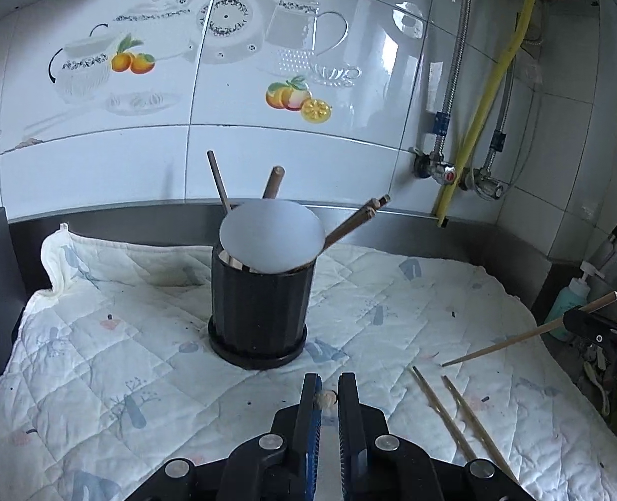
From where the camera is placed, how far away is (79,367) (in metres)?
0.246

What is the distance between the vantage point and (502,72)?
38.8 centimetres

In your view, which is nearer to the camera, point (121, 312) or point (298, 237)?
point (298, 237)

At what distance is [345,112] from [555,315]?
53.9 cm

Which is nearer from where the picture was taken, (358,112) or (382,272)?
(358,112)

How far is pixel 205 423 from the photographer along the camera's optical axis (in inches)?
8.98

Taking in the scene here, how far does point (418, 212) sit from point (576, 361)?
0.429m

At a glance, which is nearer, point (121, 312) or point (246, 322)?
point (246, 322)

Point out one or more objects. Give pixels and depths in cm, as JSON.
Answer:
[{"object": "quilted white cloth", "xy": [452, 407], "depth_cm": 27.5}]

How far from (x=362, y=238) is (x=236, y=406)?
34.9 cm

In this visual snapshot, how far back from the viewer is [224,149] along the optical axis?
0.414 meters

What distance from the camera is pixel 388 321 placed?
41.2 centimetres

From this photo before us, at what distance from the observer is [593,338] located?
146 millimetres

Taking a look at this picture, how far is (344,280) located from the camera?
1.615 feet

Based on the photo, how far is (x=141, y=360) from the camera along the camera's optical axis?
279 mm

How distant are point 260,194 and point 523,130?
1.975 ft

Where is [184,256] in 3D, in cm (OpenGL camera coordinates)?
(-17.8, -0.4, -42.1)

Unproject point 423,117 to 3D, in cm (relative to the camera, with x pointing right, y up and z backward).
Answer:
(19.3, 24.1, -48.1)
